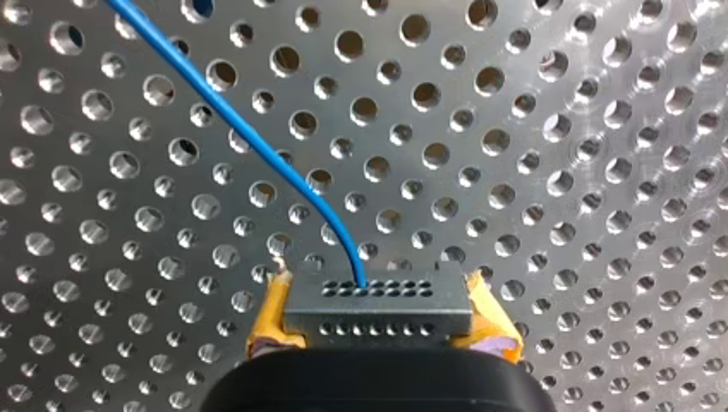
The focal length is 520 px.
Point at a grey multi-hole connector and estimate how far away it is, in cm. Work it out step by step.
Pixel: (411, 311)
Edges: (287, 304), (469, 304)
Apparent span = 469 - 287 = 182 px
Real span ≈ 3.9 cm
Depth = focal length × real span / apparent span = 520 × 3.9 / 182 = 11.1 cm
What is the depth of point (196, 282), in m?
0.19
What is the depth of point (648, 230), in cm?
19.0
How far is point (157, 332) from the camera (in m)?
0.20
